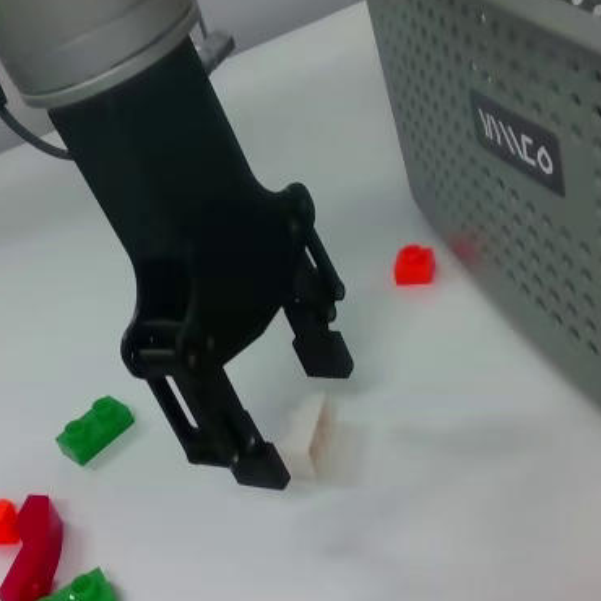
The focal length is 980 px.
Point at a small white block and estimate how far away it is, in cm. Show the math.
Location: (311, 424)
Opposite edges: (292, 476), (320, 393)
Apparent size = sqrt((320 - 292)^2 + (476 - 393)^2) = 88 px
Physical size ≈ 3.4 cm
Depth = focal length * physical size / apparent size = 980 * 3.4 / 88 = 37.9 cm
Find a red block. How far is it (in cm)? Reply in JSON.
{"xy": [30, 579], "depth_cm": 35.7}
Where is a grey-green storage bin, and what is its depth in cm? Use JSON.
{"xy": [561, 132], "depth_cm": 28.4}
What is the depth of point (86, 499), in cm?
40.1
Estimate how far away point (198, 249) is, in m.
0.294
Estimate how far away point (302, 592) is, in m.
0.333
